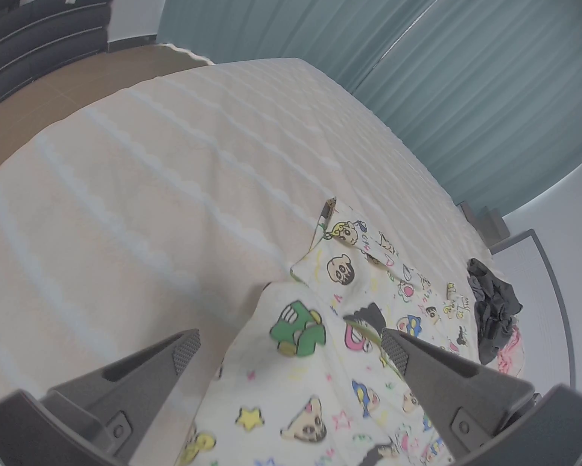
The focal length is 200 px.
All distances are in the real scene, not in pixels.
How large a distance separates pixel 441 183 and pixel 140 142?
178.4cm

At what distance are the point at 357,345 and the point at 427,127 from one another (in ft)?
4.833

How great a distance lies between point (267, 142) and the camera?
28.6 centimetres

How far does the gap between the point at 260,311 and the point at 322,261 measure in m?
0.102

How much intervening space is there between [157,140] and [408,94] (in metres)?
1.399

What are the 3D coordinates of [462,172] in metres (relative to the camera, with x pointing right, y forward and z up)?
(1.312, 1.155, 0.467)

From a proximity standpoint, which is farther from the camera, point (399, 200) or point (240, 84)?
point (399, 200)

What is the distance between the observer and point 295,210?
244mm

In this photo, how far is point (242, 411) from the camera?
11.1cm

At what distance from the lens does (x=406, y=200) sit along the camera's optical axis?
48.4 centimetres

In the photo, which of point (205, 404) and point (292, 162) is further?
point (292, 162)

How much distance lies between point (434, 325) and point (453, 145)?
1404mm

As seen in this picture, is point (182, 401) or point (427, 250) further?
point (427, 250)

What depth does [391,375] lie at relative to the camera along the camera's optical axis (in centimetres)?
19.2

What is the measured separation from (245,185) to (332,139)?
28.0cm

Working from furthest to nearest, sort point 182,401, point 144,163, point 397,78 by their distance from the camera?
point 397,78 → point 144,163 → point 182,401

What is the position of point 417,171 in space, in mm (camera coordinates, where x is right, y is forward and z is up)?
(568, 758, 279)

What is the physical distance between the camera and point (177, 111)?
22.7 cm

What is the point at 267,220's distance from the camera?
21.4 centimetres

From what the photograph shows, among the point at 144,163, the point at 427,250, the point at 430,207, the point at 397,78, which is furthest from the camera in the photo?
the point at 397,78

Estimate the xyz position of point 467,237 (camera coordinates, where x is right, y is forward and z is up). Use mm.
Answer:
(919, 799, -19)

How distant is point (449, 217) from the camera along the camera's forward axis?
729mm

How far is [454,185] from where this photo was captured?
4.115 feet
